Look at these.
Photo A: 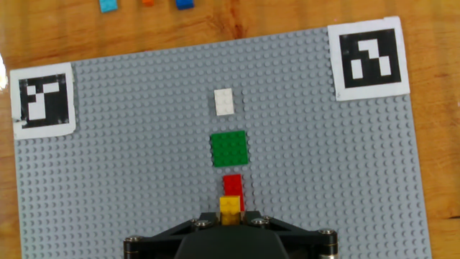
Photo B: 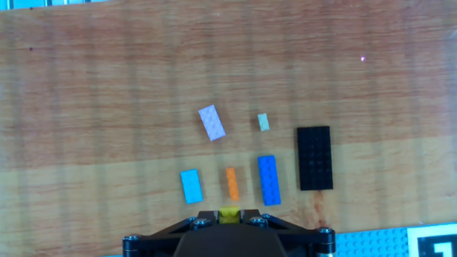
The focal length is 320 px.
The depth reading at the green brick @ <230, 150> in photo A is 30 cm.
